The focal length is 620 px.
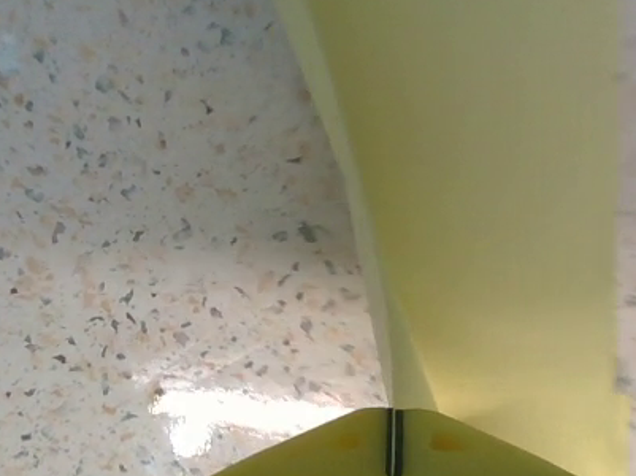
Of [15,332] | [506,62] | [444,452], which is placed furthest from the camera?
[15,332]

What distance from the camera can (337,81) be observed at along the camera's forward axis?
132 mm

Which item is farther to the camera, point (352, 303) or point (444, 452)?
point (352, 303)

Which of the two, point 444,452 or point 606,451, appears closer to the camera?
point 444,452

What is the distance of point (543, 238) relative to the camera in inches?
5.24

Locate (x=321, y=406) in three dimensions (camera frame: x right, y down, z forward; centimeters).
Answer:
(0.1, 4.0, 14.7)

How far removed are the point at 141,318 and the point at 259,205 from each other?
0.037m

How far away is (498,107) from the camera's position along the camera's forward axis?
0.418ft

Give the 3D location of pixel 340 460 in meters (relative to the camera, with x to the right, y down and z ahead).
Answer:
(0.003, 0.027, 0.076)

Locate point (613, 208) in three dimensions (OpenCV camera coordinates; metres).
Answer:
(0.066, -0.007, 0.133)

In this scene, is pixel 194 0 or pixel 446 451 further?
pixel 194 0

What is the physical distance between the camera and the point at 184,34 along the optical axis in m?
0.131

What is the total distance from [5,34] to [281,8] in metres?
0.057

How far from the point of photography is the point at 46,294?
0.145m

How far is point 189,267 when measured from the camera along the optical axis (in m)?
0.142

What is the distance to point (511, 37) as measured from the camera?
4.87 inches

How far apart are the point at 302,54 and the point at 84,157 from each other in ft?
0.170

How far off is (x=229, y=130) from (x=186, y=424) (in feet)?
0.227

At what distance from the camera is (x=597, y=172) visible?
13.1 cm

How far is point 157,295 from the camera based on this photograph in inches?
5.65

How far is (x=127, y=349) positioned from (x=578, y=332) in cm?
10.3

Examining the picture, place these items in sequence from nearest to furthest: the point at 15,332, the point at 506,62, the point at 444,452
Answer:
the point at 444,452 < the point at 506,62 < the point at 15,332

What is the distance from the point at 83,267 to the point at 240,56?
5.8 centimetres
